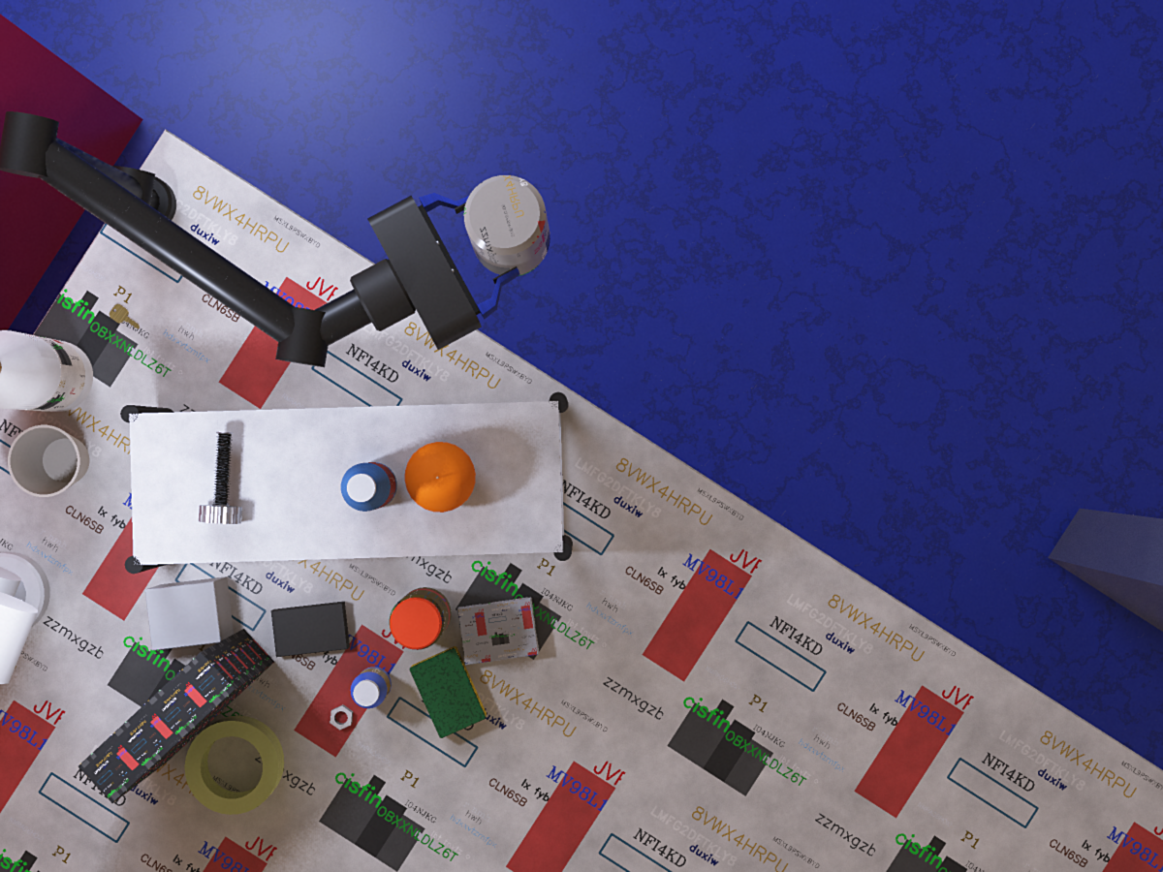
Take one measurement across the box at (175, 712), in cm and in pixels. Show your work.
Actual size ~ 6.3 cm
Edges: (156, 692), (195, 734)
Size in pixels = sqrt((195 - 156)**2 + (734 - 692)**2) = 57 px
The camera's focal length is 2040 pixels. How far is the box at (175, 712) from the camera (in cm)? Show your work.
Depth = focal length * actual size / size in pixels = 2040 * 6.3 / 57 = 225.5 cm
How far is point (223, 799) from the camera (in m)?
2.473
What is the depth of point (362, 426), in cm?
231.5
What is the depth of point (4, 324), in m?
3.347
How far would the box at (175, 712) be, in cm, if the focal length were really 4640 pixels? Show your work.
Depth = focal length * actual size / size in pixels = 4640 * 6.3 / 57 = 512.8 cm
